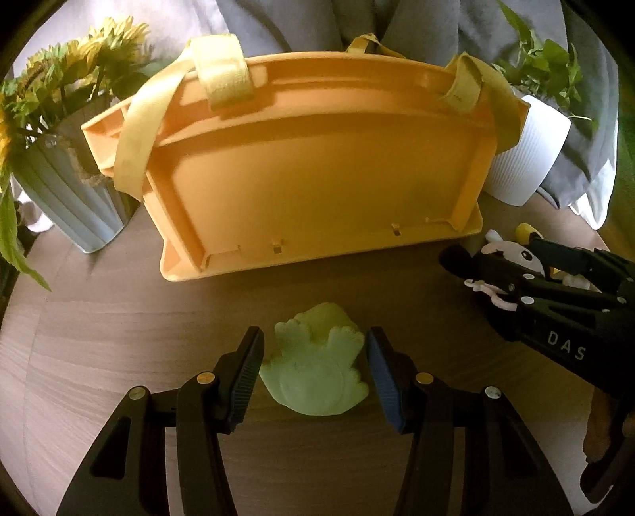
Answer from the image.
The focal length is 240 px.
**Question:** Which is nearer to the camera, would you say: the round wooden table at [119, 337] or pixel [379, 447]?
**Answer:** pixel [379, 447]

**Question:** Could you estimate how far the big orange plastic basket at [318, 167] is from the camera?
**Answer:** 5.3 inches

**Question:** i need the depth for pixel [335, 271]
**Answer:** 7.2 inches

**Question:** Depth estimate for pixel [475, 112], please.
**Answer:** 3.8 inches

